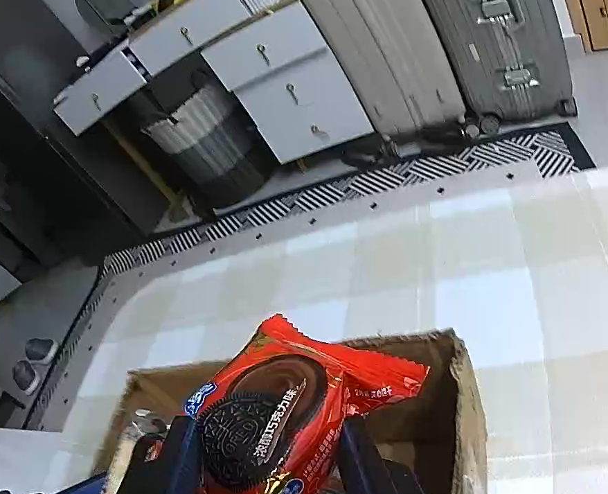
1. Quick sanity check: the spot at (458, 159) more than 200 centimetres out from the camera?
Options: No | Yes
No
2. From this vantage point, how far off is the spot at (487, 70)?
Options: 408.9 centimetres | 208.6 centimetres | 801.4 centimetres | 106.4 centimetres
106.4 centimetres
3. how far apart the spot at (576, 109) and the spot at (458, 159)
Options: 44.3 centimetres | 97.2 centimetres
44.3 centimetres
